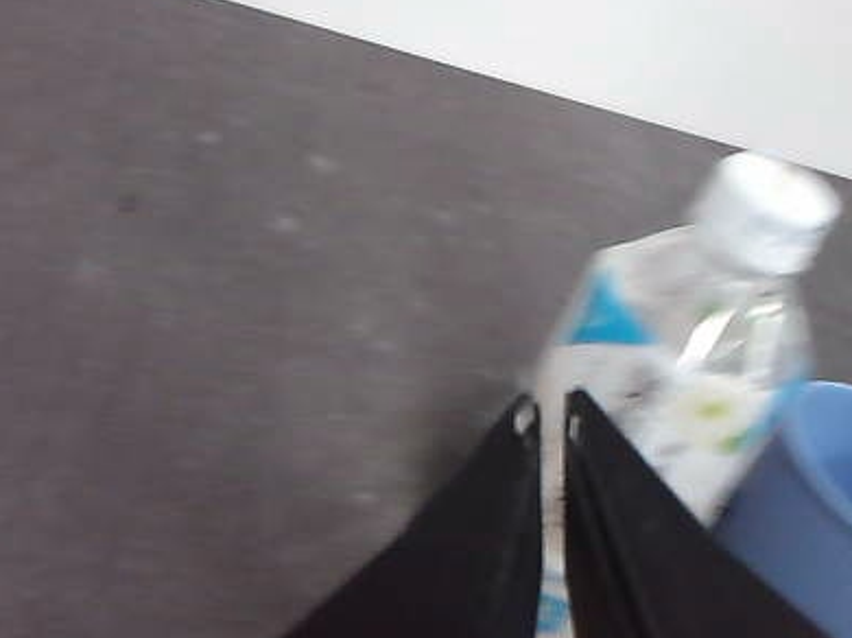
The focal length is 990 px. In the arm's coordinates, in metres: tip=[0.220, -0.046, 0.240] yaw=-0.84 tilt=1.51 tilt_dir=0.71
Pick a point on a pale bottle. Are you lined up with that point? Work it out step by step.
Pale bottle: pixel (680, 359)
Where the gripper would land if it went straight down: below the image
Gap right in the image ≈ 0.051 m
Gap up in the image ≈ 0.110 m
Image right, in the arm's axes = (cos(yaw), sin(yaw)) = (cos(-0.84), sin(-0.84)) = (0.667, -0.745)
Image up, in the arm's axes = (-sin(yaw), cos(yaw)) = (0.745, 0.667)
Move = gap right * image right + gap up * image up = 0.051 * (0.667, -0.745) + 0.110 * (0.745, 0.667) = (0.116, 0.035) m
Goal = tip + move = (0.220, -0.046) + (0.116, 0.035) = (0.336, -0.011) m
Distance to move = sqrt(0.116^2 + 0.035^2) = 0.121 m
Lined up (within 0.02 m)? 0.121 >= 0.02, so no
